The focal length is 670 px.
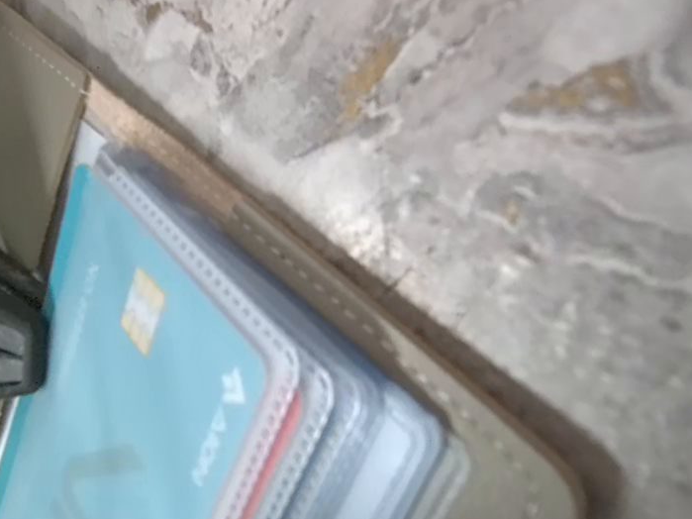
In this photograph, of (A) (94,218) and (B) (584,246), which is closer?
(B) (584,246)

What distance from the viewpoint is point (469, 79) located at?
8.2cm

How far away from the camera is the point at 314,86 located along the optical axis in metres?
0.094

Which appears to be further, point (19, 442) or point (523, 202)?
point (19, 442)

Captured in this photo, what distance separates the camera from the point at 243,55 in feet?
0.333

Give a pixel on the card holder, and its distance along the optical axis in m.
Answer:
[509,517], 0.080 m

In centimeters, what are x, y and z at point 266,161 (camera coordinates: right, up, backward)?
(-1.3, 1.4, -10.0)

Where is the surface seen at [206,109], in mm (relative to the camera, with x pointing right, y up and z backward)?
(-24, 23, -107)

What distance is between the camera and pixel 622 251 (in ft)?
0.242

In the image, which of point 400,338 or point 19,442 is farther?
point 19,442

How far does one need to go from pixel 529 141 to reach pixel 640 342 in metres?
0.023

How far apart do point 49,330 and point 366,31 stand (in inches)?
3.06

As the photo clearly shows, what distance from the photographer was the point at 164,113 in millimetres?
113

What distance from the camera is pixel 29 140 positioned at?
0.130 metres

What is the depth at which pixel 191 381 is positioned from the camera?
0.094 meters

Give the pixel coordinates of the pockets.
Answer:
(352, 423)

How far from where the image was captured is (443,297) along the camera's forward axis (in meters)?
0.085

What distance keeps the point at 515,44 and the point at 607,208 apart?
0.065 feet

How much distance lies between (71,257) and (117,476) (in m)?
0.037
